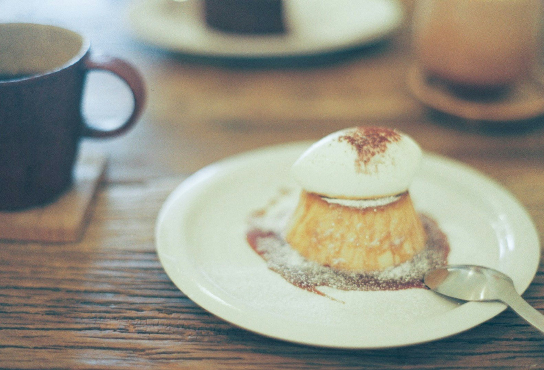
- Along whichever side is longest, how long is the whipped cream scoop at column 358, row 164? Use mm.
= 67
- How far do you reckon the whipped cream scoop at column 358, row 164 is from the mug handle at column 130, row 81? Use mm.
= 150
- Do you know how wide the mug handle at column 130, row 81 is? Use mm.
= 39
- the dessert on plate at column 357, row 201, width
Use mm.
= 75
